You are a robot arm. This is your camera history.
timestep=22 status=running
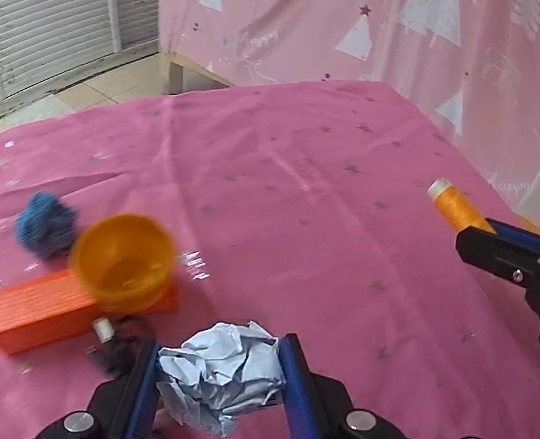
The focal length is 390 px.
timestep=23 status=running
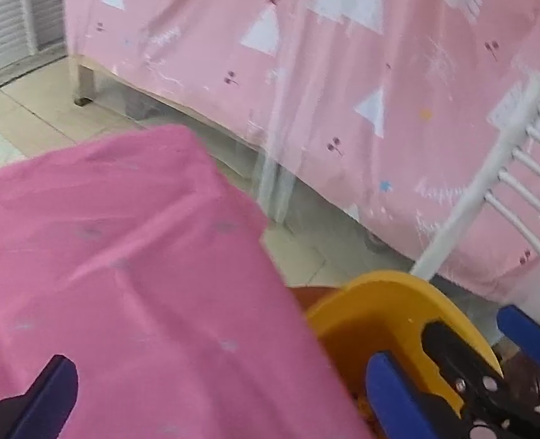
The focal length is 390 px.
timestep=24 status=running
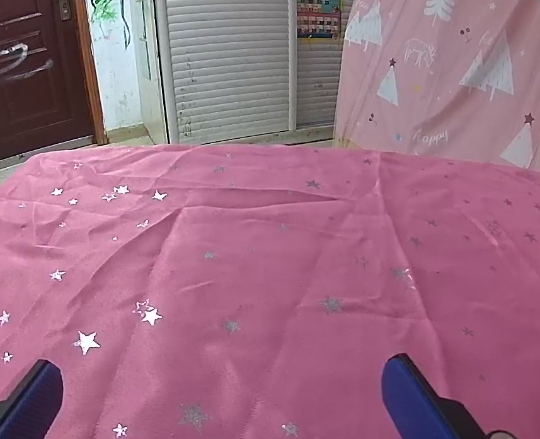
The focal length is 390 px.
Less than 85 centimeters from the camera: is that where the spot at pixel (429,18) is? no
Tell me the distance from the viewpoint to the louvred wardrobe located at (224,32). 182.8 centimeters
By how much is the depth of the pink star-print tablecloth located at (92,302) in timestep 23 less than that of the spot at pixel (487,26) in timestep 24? 85.1 centimeters
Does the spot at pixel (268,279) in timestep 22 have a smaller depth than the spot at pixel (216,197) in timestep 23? yes
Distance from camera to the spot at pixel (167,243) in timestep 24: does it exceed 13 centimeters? yes
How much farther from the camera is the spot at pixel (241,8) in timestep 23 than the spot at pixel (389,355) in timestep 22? 79.1 centimeters
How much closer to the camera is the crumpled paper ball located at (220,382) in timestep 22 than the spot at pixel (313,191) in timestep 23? 111.6 centimeters
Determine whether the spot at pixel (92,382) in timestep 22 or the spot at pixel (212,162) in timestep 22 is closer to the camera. the spot at pixel (92,382) in timestep 22
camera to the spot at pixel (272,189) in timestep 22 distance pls 24.8 centimeters
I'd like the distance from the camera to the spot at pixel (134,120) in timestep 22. 28.5 centimeters
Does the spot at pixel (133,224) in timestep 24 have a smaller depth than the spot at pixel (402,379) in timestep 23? no
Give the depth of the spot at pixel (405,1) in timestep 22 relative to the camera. 95.8 centimeters
